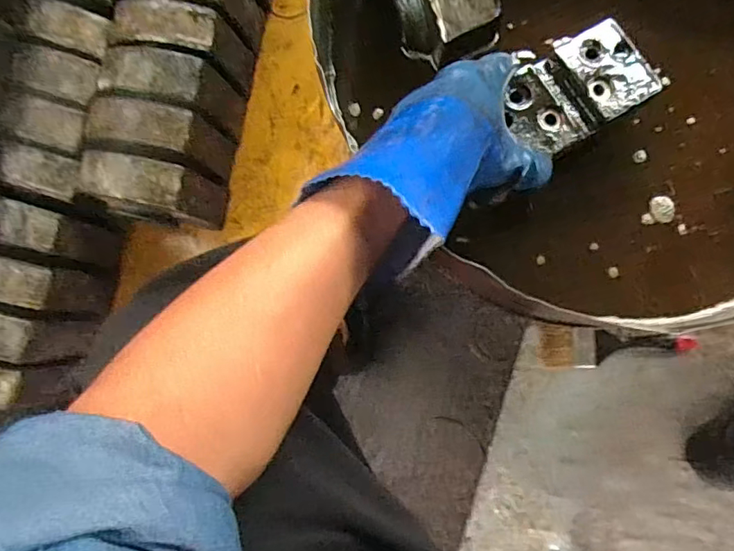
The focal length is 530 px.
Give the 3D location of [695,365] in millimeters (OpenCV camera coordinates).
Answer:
(467, 127, 742)

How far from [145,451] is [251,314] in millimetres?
78

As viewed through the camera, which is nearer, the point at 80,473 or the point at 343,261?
the point at 80,473

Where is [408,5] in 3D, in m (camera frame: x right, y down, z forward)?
(0.038, -0.244, 0.481)

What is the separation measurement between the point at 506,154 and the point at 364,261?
0.131 metres

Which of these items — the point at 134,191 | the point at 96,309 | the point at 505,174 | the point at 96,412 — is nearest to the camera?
the point at 96,412

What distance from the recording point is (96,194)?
0.754 metres

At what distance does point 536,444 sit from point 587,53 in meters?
0.550

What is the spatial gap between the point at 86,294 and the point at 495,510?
71.3cm

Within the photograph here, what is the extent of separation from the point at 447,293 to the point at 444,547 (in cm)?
37.6

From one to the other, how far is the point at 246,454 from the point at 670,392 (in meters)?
0.693

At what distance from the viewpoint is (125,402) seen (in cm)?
23.9

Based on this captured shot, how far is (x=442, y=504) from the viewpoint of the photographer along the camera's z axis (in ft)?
2.619

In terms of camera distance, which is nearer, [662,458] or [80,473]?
[80,473]

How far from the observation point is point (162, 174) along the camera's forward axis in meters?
0.744

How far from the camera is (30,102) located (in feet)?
2.577

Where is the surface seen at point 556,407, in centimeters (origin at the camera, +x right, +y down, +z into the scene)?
(27.6, 19.2, 76.6)

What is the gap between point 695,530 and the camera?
73.2cm

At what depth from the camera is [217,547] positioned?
23.0 cm

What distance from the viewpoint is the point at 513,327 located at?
79.0 cm

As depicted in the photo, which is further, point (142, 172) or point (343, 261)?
point (142, 172)

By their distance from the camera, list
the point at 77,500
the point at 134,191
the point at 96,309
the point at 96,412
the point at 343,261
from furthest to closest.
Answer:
the point at 96,309 → the point at 134,191 → the point at 343,261 → the point at 96,412 → the point at 77,500

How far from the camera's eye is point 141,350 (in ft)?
0.853
